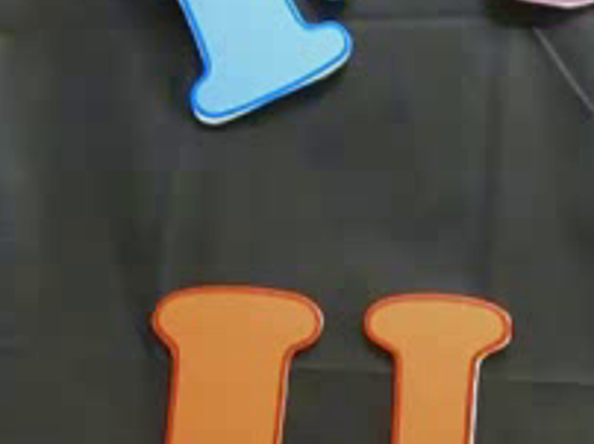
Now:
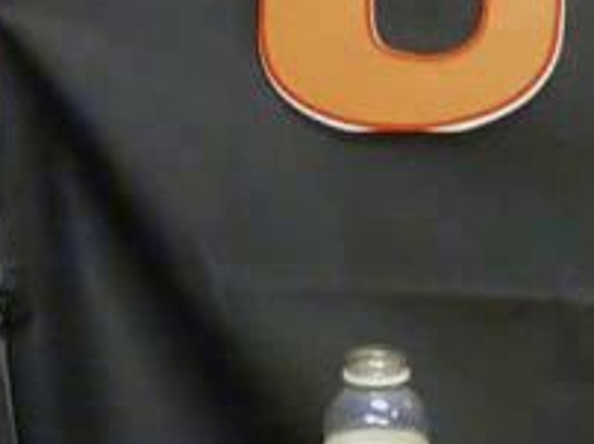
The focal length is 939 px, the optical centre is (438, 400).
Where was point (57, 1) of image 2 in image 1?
out of view
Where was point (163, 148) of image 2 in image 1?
out of view
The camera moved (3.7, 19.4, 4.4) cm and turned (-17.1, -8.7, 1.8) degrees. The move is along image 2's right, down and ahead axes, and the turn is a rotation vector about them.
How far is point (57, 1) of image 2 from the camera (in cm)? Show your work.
Match in image 1: out of view, so can't triangulate
Estimated depth ≈ 74.8 cm
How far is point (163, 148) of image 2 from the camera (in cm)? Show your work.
Match in image 1: out of view, so can't triangulate
Estimated depth ≈ 76.6 cm
